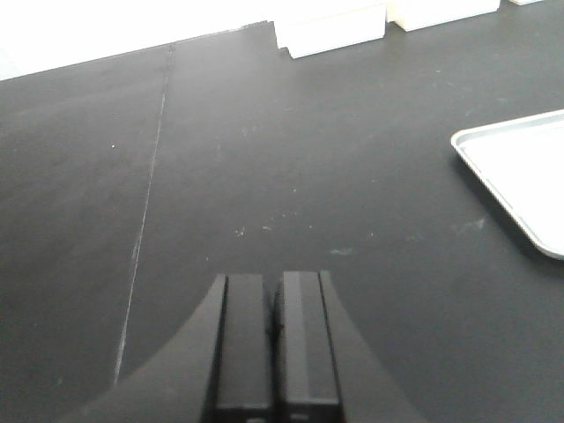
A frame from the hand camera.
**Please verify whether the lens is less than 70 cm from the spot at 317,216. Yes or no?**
Yes.

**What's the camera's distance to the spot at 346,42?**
59.1 cm.

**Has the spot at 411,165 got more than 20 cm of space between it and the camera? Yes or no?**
Yes.

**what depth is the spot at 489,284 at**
26.1 cm.

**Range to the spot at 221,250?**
32.7 cm.

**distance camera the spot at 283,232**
33.0 cm.

